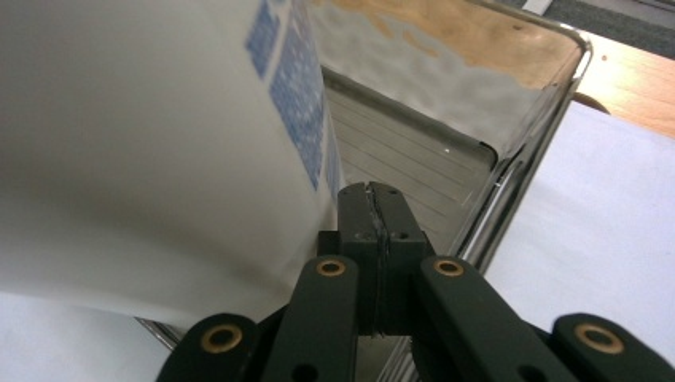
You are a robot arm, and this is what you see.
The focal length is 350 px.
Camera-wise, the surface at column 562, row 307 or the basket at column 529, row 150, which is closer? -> basket at column 529, row 150
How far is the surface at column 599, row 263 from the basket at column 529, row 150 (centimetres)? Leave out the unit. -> 9.1
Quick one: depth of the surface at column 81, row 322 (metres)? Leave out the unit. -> 0.158
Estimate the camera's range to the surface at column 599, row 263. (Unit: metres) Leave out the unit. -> 0.158
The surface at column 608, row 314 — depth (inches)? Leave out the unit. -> 5.9
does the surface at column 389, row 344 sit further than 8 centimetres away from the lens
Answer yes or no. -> Yes
